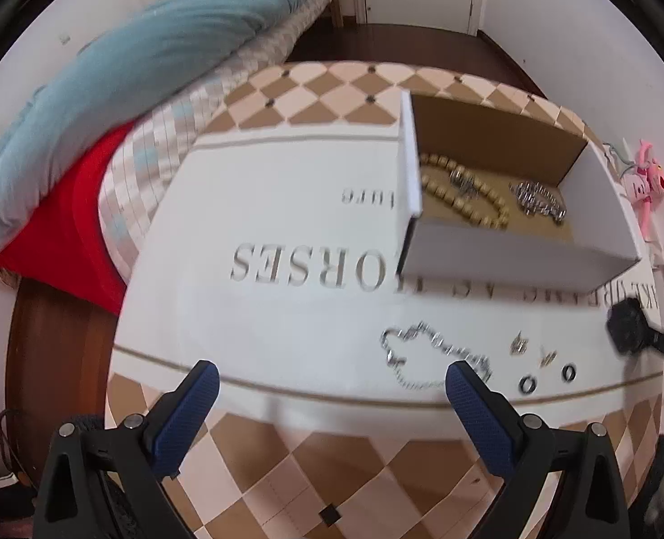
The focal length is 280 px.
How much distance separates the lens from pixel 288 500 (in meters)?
0.131

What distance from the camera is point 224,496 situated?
0.434 ft

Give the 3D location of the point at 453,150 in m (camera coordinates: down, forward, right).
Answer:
(-0.104, 0.207, 0.105)

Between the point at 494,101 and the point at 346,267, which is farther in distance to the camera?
the point at 494,101

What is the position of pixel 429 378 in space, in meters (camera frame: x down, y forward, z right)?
(0.068, 0.157, 0.062)

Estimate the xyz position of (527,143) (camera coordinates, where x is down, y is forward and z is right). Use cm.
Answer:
(-11.1, 17.5, 16.7)

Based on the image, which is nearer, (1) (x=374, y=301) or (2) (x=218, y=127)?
(1) (x=374, y=301)

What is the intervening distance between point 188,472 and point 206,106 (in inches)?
16.39

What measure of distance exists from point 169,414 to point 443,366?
6.08 inches

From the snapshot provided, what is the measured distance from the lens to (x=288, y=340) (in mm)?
176

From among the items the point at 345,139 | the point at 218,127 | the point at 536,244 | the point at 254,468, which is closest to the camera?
the point at 536,244

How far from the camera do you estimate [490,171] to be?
21.5 cm

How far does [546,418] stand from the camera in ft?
0.429

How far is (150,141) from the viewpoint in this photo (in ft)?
0.828

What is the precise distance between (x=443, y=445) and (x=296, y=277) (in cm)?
15.2

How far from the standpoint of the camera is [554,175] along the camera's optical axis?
0.193 metres

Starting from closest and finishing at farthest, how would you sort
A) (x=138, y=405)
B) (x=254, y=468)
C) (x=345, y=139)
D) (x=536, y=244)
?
(x=536, y=244) → (x=254, y=468) → (x=138, y=405) → (x=345, y=139)

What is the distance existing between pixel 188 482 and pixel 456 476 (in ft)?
0.616

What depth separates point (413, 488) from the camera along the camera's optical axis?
0.127 m

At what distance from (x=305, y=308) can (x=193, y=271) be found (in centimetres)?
10.0

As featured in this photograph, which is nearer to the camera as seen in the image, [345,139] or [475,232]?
[475,232]

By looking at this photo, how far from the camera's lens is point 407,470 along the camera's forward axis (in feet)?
0.439

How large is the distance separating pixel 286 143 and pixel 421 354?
0.225 meters
